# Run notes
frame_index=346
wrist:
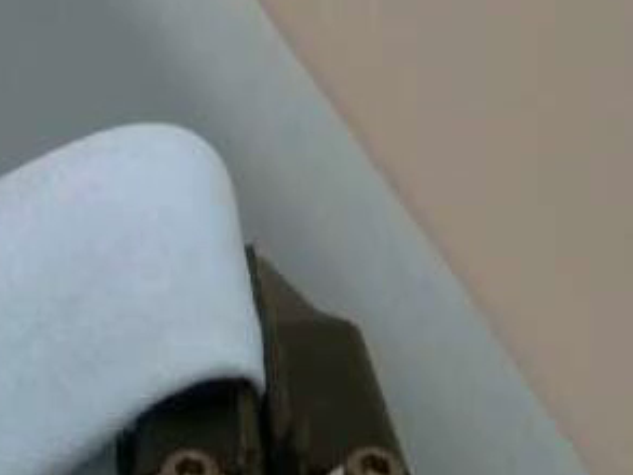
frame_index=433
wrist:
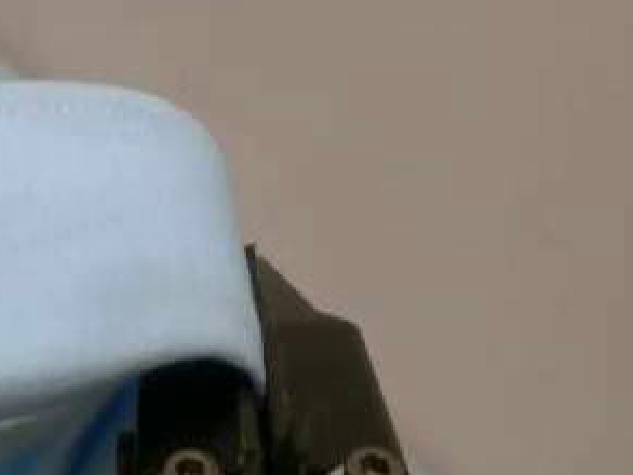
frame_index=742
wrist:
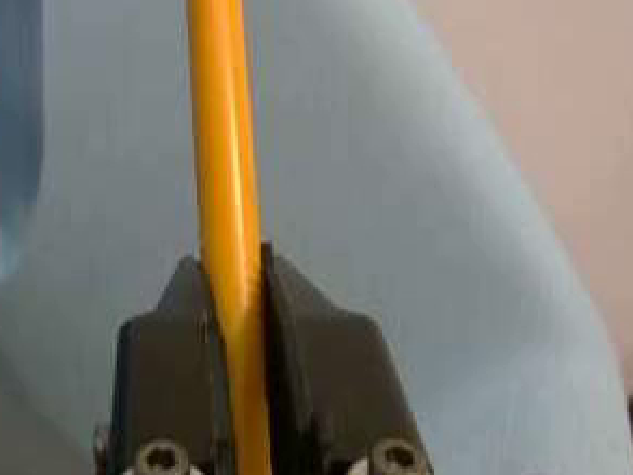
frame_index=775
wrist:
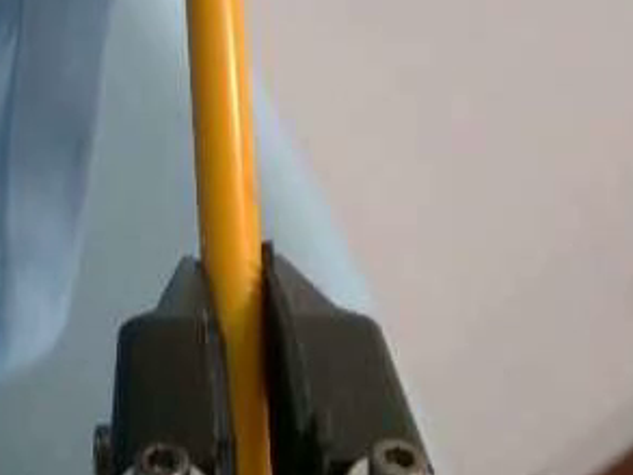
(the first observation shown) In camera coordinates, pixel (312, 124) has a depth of 0.511 meters.
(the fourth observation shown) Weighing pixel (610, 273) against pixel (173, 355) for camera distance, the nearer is pixel (173, 355).
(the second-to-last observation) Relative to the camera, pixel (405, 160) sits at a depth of 0.543 meters.
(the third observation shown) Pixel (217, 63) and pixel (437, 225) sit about 0.431 meters from each other.
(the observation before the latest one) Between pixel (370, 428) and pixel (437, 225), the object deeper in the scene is pixel (437, 225).
